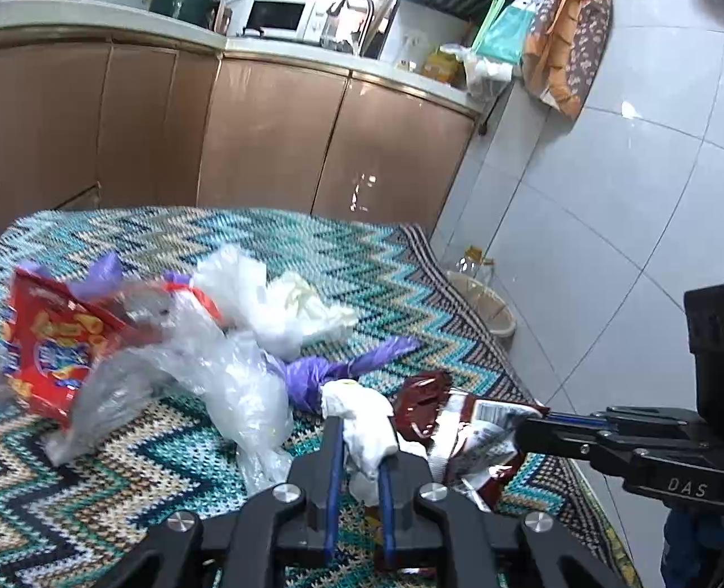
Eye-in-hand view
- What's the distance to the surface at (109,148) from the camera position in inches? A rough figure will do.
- 21 in
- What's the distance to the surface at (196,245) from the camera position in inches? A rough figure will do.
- 14 in
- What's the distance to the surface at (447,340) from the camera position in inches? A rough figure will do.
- 13 in
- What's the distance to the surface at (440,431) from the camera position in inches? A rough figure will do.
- 6 in
